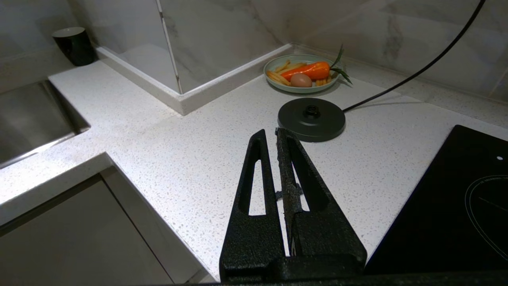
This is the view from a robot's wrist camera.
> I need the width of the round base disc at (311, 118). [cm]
About 14.0 centimetres across.
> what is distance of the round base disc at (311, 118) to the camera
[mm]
527 millimetres.
